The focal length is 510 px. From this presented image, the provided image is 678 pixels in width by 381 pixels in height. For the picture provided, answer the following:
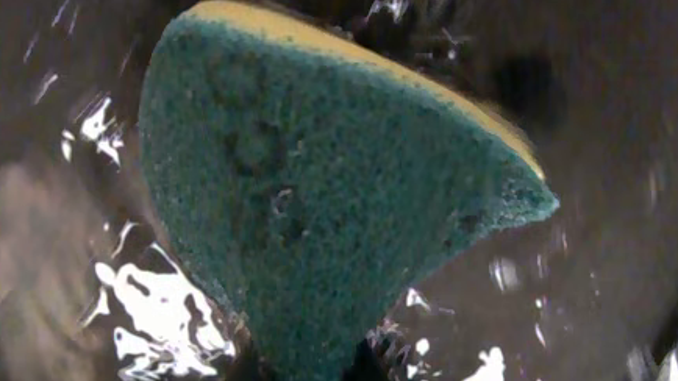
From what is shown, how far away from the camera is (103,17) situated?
0.078 meters

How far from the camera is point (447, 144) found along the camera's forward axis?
0.076 m

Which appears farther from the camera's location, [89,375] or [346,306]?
[89,375]

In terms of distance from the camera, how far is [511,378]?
4.53 inches

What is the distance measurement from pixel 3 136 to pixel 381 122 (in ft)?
0.211

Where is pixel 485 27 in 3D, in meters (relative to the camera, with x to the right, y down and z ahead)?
(0.025, -0.028, 0.087)

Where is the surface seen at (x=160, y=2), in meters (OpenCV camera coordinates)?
(-0.028, -0.030, 0.077)

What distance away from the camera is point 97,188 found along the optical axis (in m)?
0.090

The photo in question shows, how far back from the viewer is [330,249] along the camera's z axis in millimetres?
73

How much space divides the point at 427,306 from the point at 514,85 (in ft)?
0.151

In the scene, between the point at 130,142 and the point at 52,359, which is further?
the point at 52,359

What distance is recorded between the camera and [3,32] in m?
0.080

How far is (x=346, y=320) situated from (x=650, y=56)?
7.1cm

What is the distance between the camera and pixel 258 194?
7.3 cm

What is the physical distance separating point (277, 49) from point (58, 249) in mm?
59

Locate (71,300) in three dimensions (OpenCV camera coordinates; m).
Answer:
(-0.054, 0.022, 0.099)

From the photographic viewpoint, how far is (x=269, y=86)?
7.0cm

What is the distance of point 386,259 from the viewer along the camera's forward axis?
0.075 meters

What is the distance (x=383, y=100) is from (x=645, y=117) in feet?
0.183

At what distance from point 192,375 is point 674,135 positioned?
10.7cm

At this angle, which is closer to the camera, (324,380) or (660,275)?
(324,380)
